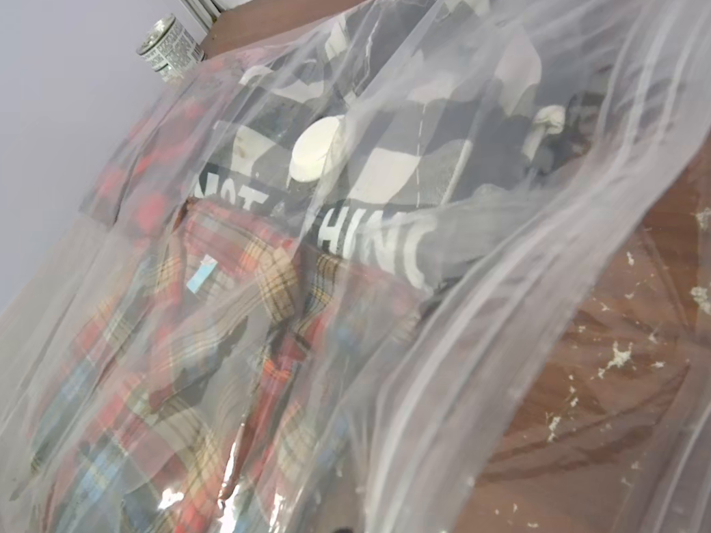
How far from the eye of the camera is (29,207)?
25.55 inches

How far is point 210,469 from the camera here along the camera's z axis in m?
0.244

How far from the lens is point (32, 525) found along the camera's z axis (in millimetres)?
324

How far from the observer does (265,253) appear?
0.945 feet

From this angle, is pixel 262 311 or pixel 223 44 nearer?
pixel 262 311

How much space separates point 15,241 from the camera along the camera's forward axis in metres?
0.638

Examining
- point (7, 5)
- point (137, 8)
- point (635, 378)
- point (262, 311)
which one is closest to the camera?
point (635, 378)

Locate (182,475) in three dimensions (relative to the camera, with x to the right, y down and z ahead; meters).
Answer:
(-0.099, 0.111, 0.252)

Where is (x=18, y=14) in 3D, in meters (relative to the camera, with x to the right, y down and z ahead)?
(-0.471, -0.326, 0.628)

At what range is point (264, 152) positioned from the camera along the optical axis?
1.191ft

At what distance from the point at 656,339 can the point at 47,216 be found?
75.9 cm

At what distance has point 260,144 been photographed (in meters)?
0.374

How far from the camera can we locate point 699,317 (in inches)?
7.45

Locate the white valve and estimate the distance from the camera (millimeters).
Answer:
(313, 151), 320 millimeters

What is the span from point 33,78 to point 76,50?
77 millimetres

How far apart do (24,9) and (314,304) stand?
0.684m

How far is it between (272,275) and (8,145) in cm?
58.9
